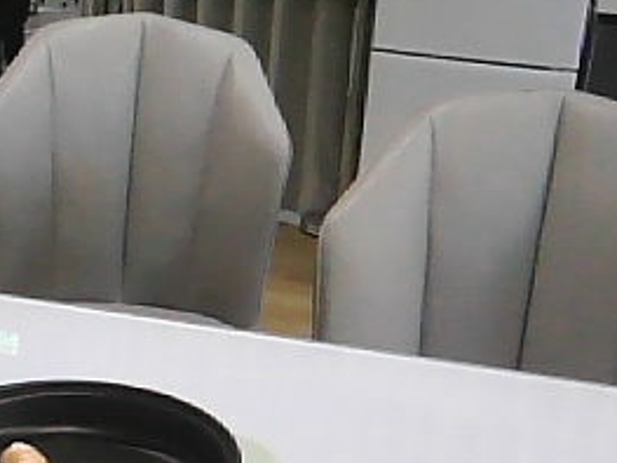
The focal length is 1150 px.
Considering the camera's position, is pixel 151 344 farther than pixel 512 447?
Yes

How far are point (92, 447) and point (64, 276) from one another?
129.4 centimetres

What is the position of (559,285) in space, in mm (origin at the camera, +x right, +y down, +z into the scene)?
(290, 63, 1355)

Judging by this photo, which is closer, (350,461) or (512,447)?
(350,461)

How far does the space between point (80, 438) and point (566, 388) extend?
434 millimetres

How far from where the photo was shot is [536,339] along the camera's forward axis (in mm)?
1368

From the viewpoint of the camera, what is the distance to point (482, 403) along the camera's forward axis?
84.9 cm

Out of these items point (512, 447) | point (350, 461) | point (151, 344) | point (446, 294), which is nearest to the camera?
point (350, 461)

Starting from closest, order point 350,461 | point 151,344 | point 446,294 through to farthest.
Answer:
point 350,461
point 151,344
point 446,294

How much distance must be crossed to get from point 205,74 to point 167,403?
4.206ft

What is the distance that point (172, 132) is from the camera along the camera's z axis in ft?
6.039

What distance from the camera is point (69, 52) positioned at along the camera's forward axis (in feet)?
5.996

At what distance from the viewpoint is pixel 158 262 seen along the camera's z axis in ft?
6.164

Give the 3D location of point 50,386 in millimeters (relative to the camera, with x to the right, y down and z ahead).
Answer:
(-138, 83, 608)

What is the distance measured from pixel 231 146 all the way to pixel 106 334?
904mm

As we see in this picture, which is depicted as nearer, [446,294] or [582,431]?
[582,431]

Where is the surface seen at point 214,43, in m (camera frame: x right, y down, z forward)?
(-0.152, -0.302, 1.871)

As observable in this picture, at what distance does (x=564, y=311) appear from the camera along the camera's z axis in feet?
4.429

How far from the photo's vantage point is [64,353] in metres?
0.863

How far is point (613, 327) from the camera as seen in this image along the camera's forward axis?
1318 mm

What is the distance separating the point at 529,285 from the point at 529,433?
584mm

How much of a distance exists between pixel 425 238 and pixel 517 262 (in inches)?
4.41

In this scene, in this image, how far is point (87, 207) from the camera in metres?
1.846
